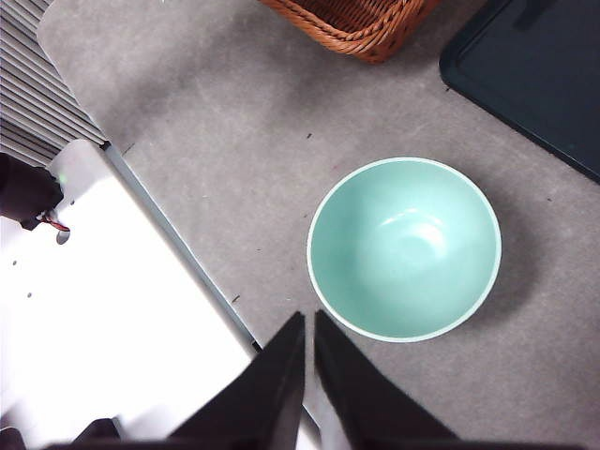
The spot at pixel <439, 292> is how far from the camera?
(A) 178 millimeters
(B) 290 millimeters
(C) 471 millimeters
=> B
Can you estimate how far the spot at pixel <539, 109> is from the spot at pixel <248, 172>?
(A) 110 millimeters
(B) 530 millimeters
(C) 50 millimeters
(D) 242 millimeters
=> D
For this image, determine the depth of the spot at pixel <248, 172>.
(A) 393 millimeters
(B) 778 millimeters
=> A
